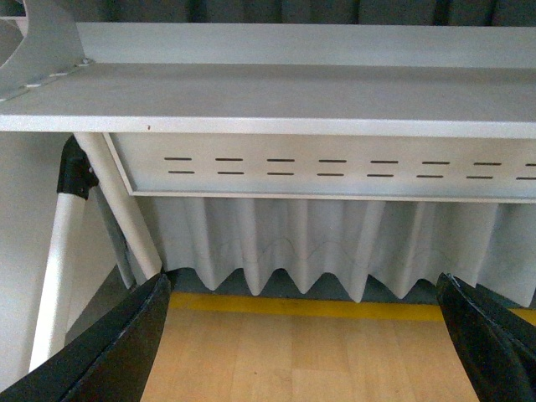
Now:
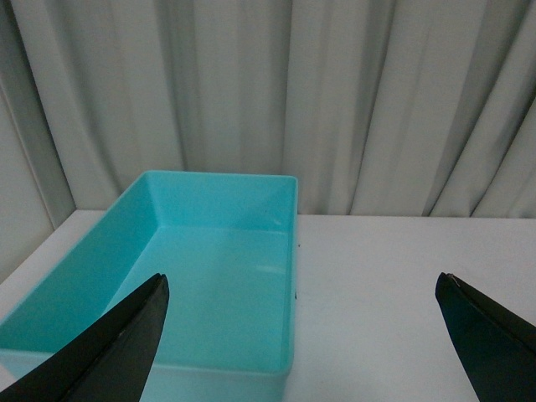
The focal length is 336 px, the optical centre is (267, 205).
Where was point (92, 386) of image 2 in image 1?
on the gripper
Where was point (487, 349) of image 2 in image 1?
on the gripper
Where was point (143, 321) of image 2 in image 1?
on the gripper
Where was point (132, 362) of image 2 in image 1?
on the gripper
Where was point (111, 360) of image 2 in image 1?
on the gripper
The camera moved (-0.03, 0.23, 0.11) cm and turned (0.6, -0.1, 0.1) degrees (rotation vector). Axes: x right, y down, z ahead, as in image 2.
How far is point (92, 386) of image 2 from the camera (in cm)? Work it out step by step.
Match in image 1: it moves with the camera, so can't triangulate
Estimated depth ≈ 6.5 cm
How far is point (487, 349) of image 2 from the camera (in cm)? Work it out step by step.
Match in image 1: it moves with the camera, so can't triangulate
Estimated depth ≈ 8.0 cm
